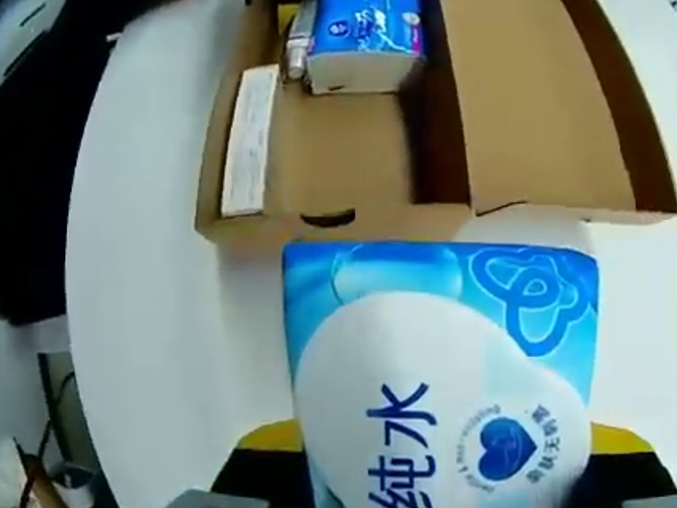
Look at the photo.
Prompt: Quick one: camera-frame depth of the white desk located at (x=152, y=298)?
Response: 26.2 cm.

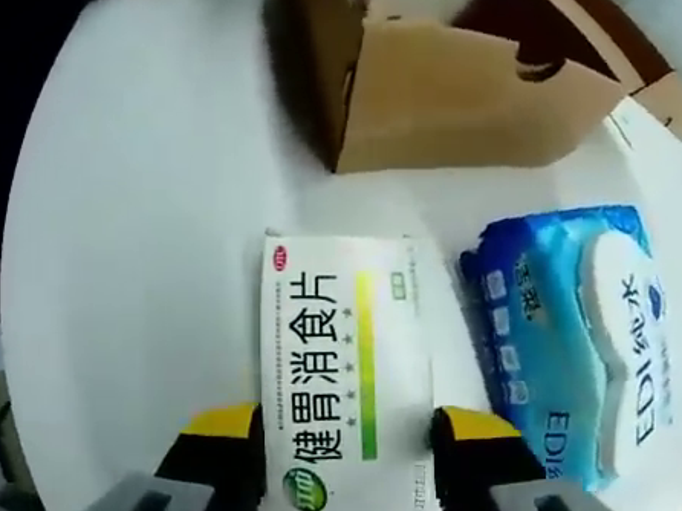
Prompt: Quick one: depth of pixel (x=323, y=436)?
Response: 10.6 cm.

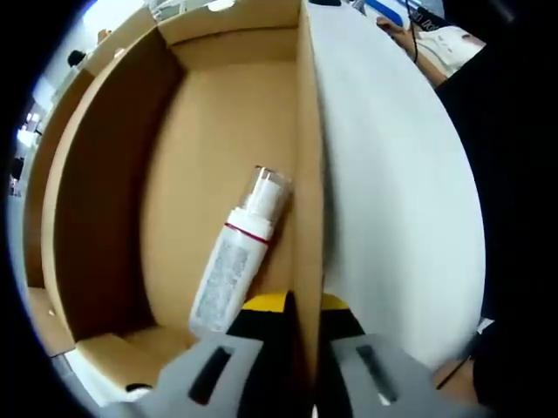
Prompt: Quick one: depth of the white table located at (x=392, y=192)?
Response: 14.5 cm.

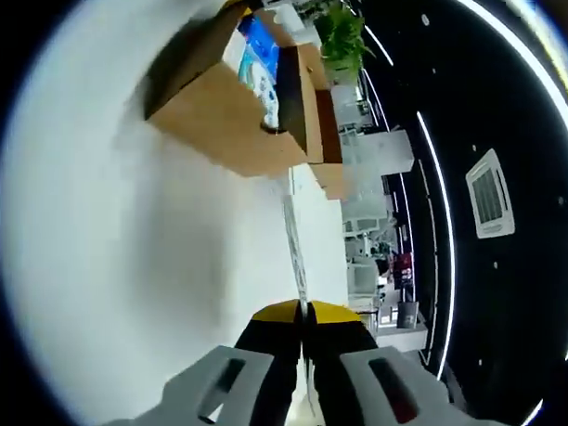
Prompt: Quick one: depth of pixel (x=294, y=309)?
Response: 9.4 cm.

